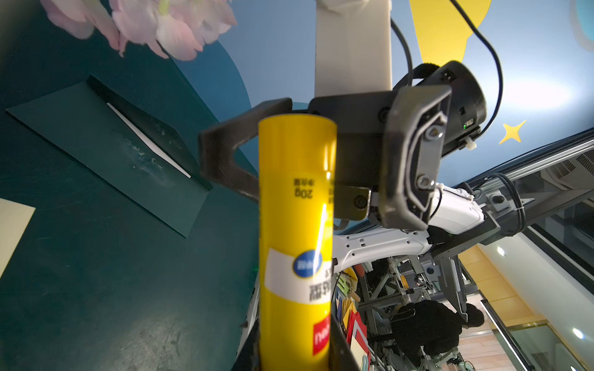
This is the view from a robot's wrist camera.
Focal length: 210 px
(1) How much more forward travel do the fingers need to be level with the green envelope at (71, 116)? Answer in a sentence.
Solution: The fingertips would come level with the green envelope at (71, 116) after a forward move of 20.7 cm.
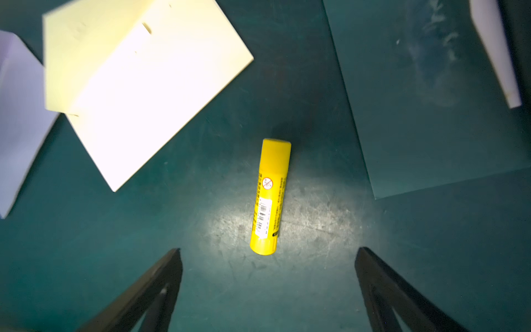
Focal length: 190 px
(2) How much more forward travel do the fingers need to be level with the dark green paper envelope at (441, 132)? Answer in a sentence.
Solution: The fingertips would come level with the dark green paper envelope at (441, 132) after a forward move of 8.6 cm.
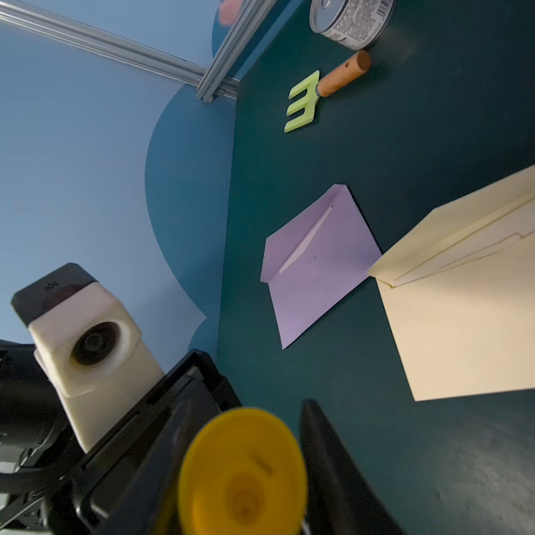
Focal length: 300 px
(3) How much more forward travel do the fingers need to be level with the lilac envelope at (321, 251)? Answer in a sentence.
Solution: The fingertips would come level with the lilac envelope at (321, 251) after a forward move of 29.7 cm.
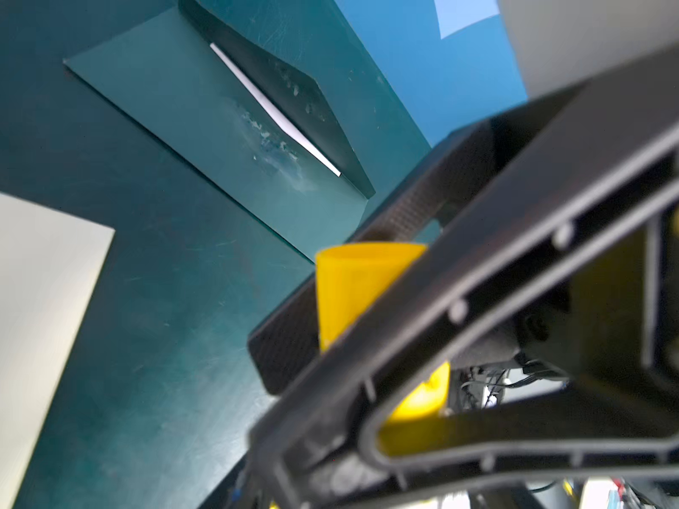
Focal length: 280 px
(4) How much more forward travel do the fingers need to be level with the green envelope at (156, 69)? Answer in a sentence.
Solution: The fingertips would come level with the green envelope at (156, 69) after a forward move of 18.3 cm.
